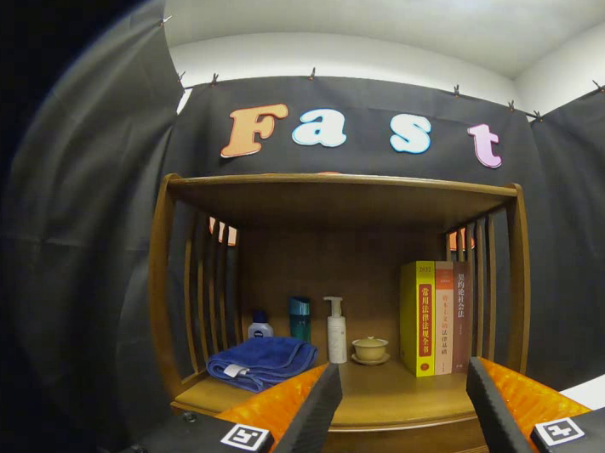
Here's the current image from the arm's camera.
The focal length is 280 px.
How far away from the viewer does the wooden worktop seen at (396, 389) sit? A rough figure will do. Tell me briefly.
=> Depth: 42cm.
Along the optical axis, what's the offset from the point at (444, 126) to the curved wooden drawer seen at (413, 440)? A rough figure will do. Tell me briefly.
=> Around -105cm, I think.
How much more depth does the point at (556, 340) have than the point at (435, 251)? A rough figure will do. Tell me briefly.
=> Depth difference is 19cm.
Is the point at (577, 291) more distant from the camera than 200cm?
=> No.
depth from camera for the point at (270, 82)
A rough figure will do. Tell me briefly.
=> Its depth is about 140cm.
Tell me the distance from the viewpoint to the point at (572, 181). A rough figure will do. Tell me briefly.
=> Approximately 105cm.
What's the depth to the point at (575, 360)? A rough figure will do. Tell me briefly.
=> Approximately 77cm.
